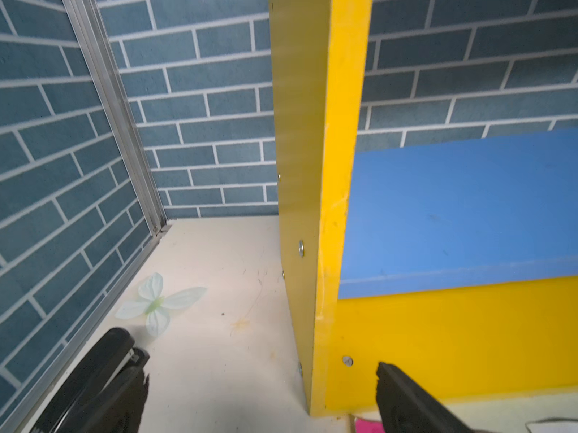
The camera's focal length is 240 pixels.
Operator: Find the depth of the surface at <325, 104>. [millimetres] Number only.
Robot: 92
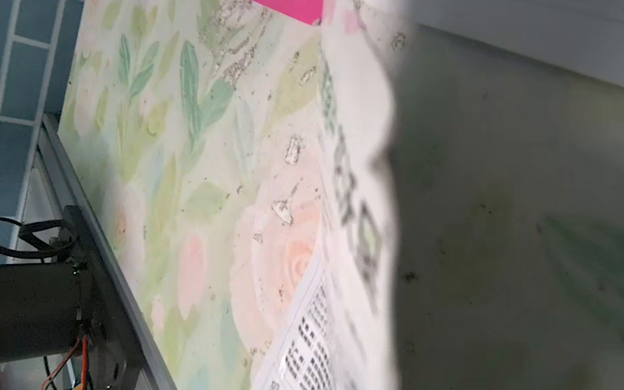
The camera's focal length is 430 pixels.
Operator: Find the depth of the surface at <227, 251>. [millimetres] Number only.
Robot: 220
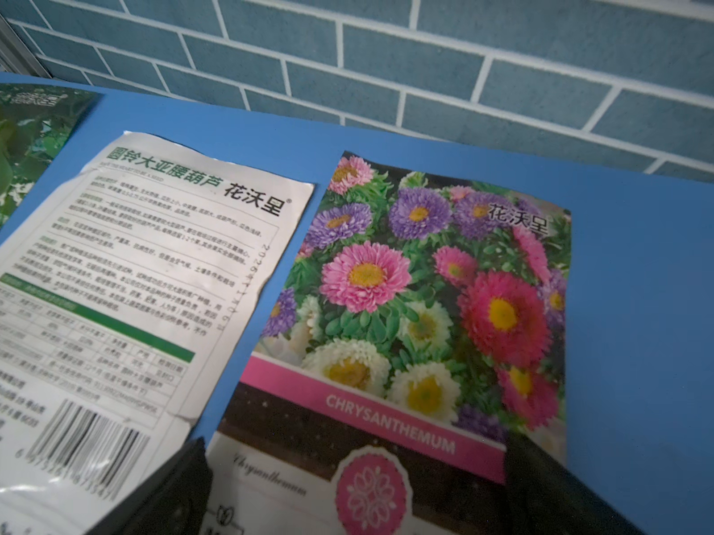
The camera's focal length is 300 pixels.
Operator: Find the depth of the surface at <156, 160>. [millimetres] Number only.
Robot: 153
